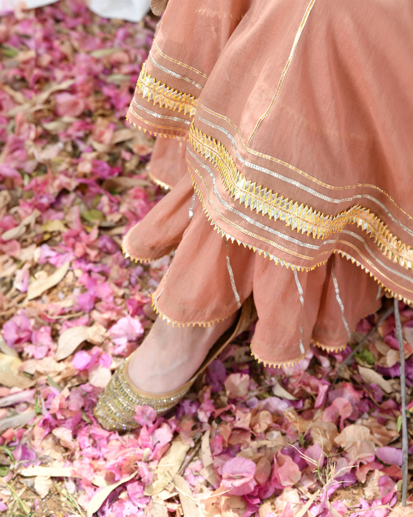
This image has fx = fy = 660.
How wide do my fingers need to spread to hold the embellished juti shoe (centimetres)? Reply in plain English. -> That'd be about 7.5 cm.
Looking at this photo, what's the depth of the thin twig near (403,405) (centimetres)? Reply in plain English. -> Roughly 70.1 cm.
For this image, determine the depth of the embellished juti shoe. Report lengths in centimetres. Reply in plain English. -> About 73.6 cm from the camera.
